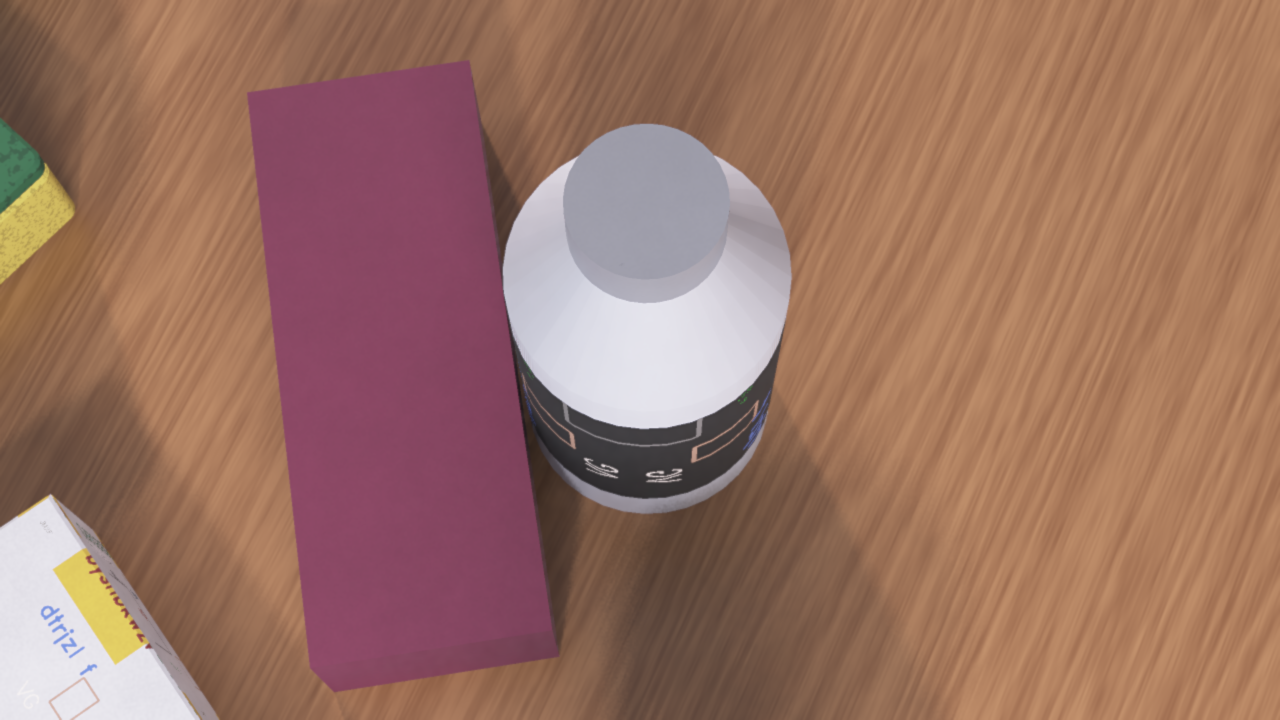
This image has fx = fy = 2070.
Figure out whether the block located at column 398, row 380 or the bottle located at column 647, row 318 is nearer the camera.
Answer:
The bottle.
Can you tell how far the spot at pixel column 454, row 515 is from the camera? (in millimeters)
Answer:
About 446 mm.
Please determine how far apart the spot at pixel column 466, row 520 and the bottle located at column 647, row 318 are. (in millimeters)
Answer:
About 84 mm.
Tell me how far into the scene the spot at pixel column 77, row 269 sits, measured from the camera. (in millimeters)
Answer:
About 500 mm.
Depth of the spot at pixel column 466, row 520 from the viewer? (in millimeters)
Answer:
About 445 mm.
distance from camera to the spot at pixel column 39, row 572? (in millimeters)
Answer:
About 439 mm.
